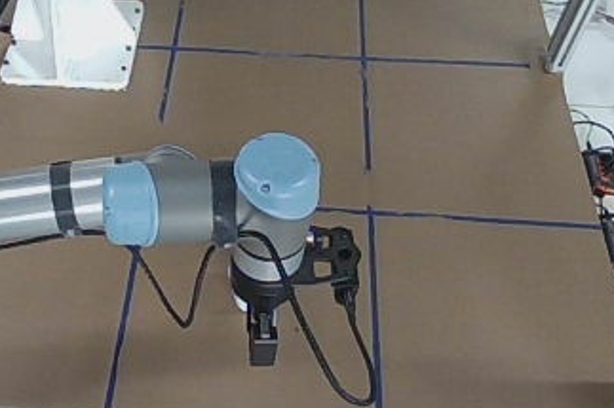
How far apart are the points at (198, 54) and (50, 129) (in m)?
0.35
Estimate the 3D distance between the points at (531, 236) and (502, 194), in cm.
9.5
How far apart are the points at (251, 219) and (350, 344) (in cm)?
53.6
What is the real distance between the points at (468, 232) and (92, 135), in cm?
71.4
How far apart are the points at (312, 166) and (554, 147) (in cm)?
89.4
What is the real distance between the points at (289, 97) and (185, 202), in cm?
84.2
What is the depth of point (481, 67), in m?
1.45
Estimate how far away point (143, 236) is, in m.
0.62
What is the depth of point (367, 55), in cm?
146.6
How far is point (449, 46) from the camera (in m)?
1.50
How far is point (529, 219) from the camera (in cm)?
123.0
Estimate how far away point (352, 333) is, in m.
1.11
